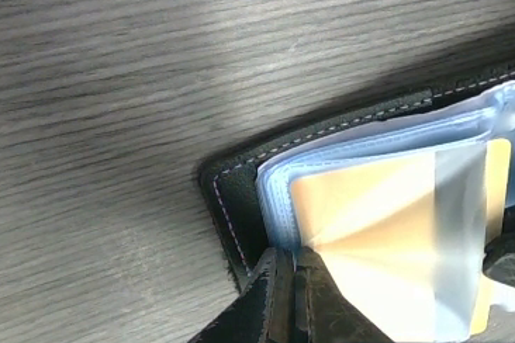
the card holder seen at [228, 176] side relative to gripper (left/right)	Left
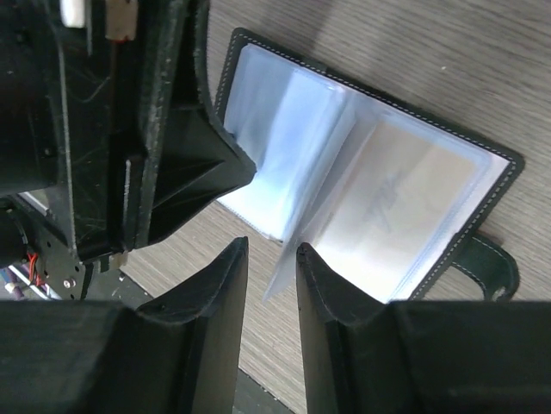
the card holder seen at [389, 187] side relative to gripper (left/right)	Right
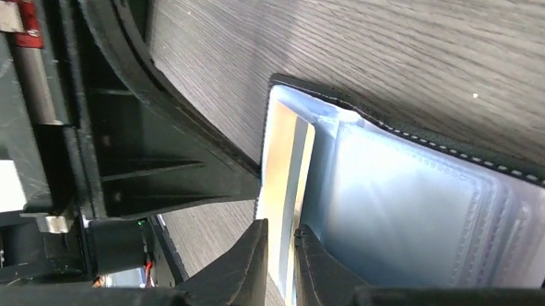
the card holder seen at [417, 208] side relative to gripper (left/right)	Right
